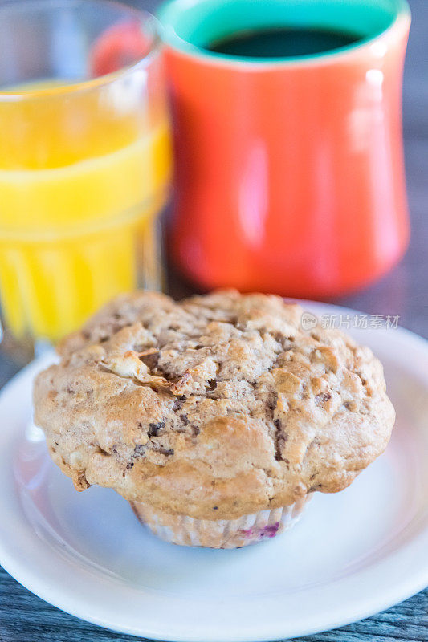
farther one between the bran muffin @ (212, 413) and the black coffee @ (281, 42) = black coffee
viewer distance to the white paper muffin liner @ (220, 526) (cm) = 34
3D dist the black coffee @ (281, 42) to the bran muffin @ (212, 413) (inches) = 7
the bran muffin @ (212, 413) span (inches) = 4
